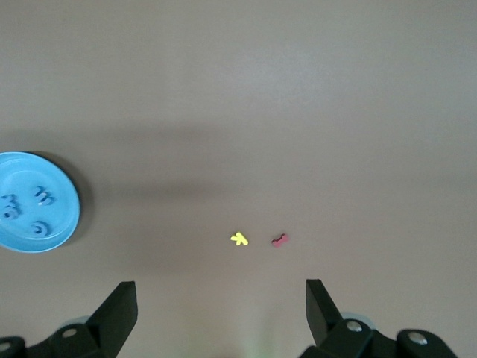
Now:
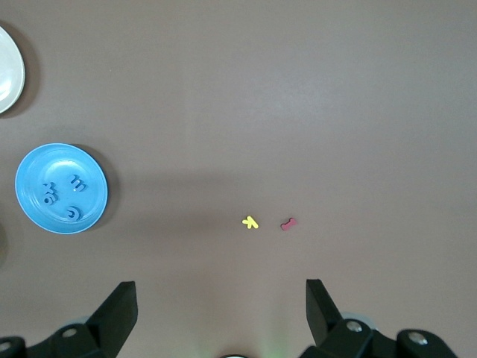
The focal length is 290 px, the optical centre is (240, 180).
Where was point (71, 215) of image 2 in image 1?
[38, 231]
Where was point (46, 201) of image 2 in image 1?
[7, 215]
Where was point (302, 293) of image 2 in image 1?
[292, 308]
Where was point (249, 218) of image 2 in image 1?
[238, 234]
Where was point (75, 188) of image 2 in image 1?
[41, 201]
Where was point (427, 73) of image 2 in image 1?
[440, 81]
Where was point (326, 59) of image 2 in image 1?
[330, 61]
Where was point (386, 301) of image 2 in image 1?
[376, 314]
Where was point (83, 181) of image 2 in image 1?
[50, 193]
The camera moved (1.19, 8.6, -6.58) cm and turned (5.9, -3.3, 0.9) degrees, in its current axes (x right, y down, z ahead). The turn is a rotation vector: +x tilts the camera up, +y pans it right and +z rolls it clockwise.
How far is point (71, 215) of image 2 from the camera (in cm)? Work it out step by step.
In image 1: (38, 231)
Lens distortion: small
Corrected for the turn = (38, 231) rotated by (-5.9, 3.3, -0.9) degrees = (59, 263)
Disparity in y = 263 - 215 = 48 px
Pixels from centre = 263 - 180 = 83 px
Depth = (focal length · move down - pixels from centre · move ahead) / disparity = (290 · 8.6 - 83 · (-6.58)) / 48 = (2494 - (-546.14)) / 48 = 3040.14 / 48 = 63.3 cm
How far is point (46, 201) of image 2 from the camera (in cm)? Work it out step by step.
In image 1: (7, 215)
Lens distortion: small
Corrected for the turn = (7, 215) rotated by (-5.9, 3.3, -0.9) degrees = (30, 247)
Disparity in y = 247 - 201 = 46 px
Pixels from centre = 247 - 180 = 67 px
Depth = (focal length · move down - pixels from centre · move ahead) / disparity = (290 · 8.6 - 67 · (-6.58)) / 46 = (2494 - (-440.86)) / 46 = 2934.86 / 46 = 63.8 cm
